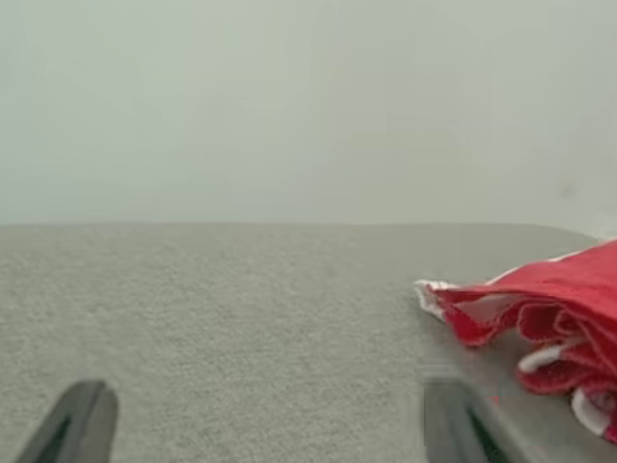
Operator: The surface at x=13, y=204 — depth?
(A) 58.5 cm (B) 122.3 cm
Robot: (A) 58.5 cm
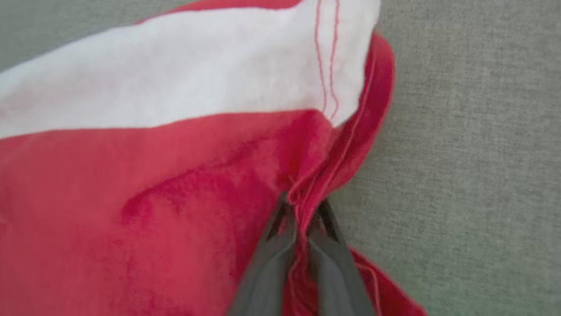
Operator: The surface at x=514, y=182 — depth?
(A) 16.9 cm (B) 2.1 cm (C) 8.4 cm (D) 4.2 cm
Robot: (C) 8.4 cm
